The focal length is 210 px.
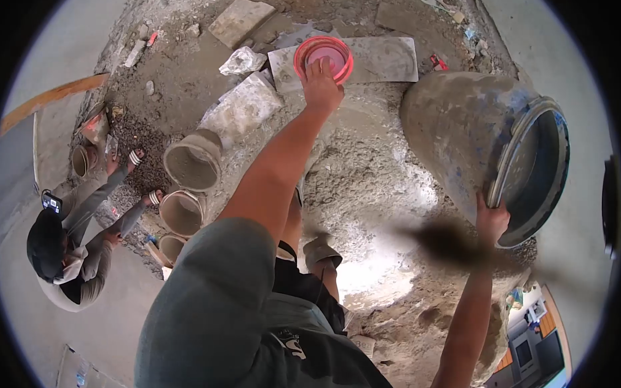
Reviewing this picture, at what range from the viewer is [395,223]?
1.301 m

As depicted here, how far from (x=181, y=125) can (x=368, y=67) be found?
1052 mm

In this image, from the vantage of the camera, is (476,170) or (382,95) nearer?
(476,170)

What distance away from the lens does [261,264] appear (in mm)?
172

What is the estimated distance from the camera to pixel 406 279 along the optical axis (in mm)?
1653

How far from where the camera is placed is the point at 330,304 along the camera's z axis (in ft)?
1.677

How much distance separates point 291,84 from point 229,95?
0.270 metres

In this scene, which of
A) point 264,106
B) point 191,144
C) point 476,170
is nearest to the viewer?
point 476,170

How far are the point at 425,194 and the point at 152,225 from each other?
2143 mm

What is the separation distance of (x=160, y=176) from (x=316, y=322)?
4.652 ft

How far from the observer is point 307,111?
0.379 meters

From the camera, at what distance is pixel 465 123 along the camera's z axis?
366 mm

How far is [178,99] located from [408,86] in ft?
3.894

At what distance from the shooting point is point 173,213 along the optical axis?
1.035 metres

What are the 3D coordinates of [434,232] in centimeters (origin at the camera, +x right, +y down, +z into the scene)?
(92.5, 26.7, 131.0)

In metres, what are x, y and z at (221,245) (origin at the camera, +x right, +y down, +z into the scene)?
(-0.074, 0.042, 0.156)

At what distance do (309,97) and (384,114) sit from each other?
608mm

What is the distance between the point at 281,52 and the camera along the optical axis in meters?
0.687

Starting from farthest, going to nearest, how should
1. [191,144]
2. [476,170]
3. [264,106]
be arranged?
1. [264,106]
2. [191,144]
3. [476,170]

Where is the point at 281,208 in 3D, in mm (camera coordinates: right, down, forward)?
(-36, 18, 250)

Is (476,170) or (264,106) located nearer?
(476,170)

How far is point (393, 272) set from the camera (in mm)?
1596
